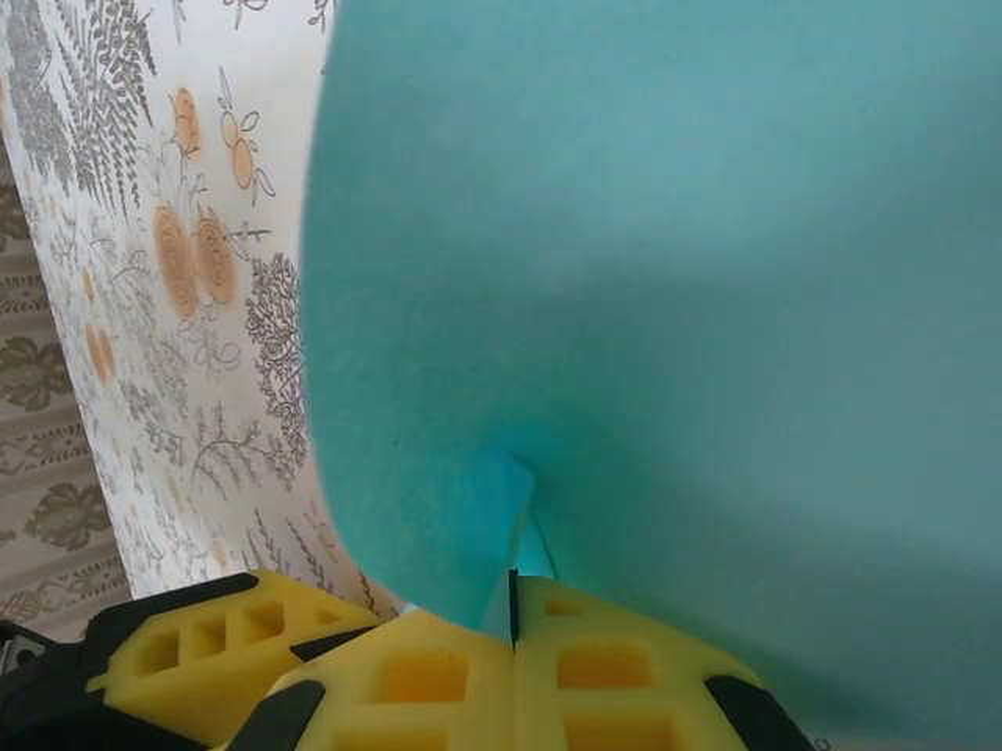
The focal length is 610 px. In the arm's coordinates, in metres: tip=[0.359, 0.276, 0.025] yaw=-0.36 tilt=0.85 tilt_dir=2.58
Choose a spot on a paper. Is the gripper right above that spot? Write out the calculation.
Paper: pixel (658, 282)
Spot straight below the gripper: (560, 579)
Offset right in the image: about 0.016 m
Offset up in the image: about 0.050 m
Image right, in the arm's axes = (cos(yaw), sin(yaw)) = (cos(-0.36), sin(-0.36)) = (0.936, -0.352)
Image up, in the arm's axes = (-sin(yaw), cos(yaw)) = (0.352, 0.936)
Move = offset right * image right + offset up * image up = 0.016 * (0.936, -0.352) + 0.050 * (0.352, 0.936) = (0.033, 0.041) m
New position = tip + move = (0.359, 0.276) + (0.033, 0.041) = (0.392, 0.317) m
Length of the move = sqrt(0.033^2 + 0.041^2) = 0.053 m
Lined up (within 0.02 m)? 0.053 >= 0.02, so no
